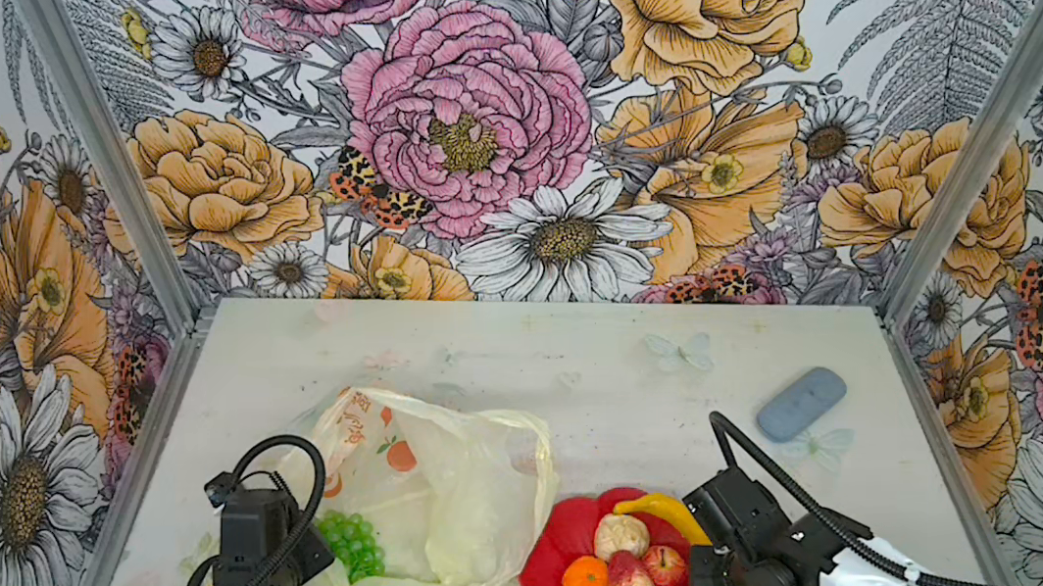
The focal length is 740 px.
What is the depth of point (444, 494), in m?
0.894
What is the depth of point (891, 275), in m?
1.237
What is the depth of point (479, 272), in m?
1.225
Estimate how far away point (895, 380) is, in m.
1.162
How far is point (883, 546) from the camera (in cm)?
58.2
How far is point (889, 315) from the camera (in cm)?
127.5
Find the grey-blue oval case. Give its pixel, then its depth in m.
(806, 400), 1.088 m
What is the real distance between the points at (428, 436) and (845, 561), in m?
0.489
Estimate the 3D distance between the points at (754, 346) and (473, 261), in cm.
47.4
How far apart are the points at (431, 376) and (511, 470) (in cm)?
31.4
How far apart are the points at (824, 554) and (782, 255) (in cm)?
72.4
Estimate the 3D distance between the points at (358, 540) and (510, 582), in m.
0.198
